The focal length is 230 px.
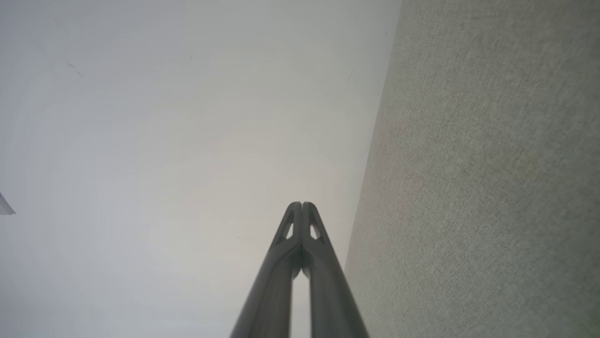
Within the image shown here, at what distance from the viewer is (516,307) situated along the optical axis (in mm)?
133

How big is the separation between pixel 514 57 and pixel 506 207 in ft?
0.303

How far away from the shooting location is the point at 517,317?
132mm

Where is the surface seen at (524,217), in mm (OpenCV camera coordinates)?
(132, 28, 129)

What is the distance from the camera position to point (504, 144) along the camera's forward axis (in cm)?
14.2

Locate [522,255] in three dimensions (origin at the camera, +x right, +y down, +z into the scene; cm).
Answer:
(13.3, 5.1, 13.0)

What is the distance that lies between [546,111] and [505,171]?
41mm

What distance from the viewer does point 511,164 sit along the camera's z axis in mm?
137

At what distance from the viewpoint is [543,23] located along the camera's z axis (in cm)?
11.4

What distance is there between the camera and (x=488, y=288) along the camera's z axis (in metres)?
0.154

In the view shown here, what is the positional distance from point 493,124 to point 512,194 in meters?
0.047

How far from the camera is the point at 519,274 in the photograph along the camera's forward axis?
0.432ft

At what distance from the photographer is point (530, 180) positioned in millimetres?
125

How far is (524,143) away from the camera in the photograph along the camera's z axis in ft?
0.420

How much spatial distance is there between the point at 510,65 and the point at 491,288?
14.7 cm

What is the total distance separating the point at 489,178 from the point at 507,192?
0.016 m

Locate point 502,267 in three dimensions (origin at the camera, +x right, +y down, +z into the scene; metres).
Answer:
(0.132, 0.063, 0.143)
